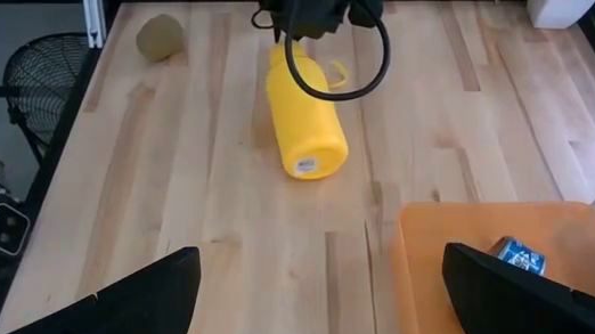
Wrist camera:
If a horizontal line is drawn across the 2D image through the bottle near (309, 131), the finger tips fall below it.
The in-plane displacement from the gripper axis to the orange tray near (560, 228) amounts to 10 inches to the right and 4 inches down.
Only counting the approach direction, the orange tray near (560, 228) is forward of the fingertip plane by 9 inches.
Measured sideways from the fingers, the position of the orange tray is 10 inches to the right.
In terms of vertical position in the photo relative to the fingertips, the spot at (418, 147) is further up.
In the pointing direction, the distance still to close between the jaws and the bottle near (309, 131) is 11 inches.
